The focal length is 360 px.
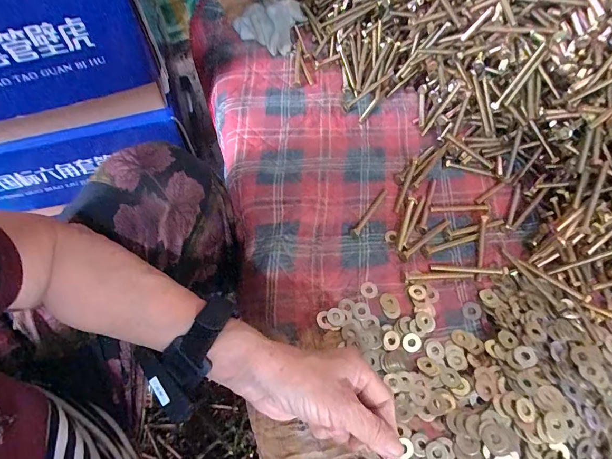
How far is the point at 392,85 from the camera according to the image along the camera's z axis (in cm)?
55.4

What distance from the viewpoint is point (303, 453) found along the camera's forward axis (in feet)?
1.10

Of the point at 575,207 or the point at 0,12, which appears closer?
the point at 0,12

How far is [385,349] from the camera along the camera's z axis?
1.265 feet

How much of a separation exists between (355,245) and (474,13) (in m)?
0.35

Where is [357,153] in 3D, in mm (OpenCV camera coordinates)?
(69, -105, 511)

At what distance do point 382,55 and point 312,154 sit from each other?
18.6cm

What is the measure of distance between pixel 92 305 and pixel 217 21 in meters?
0.56

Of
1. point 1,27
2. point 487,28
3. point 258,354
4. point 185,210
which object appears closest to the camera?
point 258,354

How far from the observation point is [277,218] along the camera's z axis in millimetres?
443

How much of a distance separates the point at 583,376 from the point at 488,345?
0.281ft

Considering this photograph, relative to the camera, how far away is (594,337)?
40.5 centimetres

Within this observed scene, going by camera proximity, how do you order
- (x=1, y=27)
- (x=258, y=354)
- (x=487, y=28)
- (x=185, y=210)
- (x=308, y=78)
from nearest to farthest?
1. (x=258, y=354)
2. (x=185, y=210)
3. (x=1, y=27)
4. (x=487, y=28)
5. (x=308, y=78)

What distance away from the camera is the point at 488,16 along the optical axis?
0.47 meters

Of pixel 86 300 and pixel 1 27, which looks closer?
pixel 86 300

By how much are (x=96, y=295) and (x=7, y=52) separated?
1.168 feet

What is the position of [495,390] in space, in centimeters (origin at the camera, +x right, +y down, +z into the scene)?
(17.6, 15.1, 35.6)

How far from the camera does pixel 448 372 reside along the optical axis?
1.251 feet

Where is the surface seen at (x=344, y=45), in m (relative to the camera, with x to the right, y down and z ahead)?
(0.057, -0.283, 0.563)

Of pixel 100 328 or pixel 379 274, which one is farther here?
pixel 379 274

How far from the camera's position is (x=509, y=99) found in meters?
0.49

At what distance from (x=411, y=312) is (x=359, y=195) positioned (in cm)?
15.9

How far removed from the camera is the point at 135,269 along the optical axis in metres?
0.28
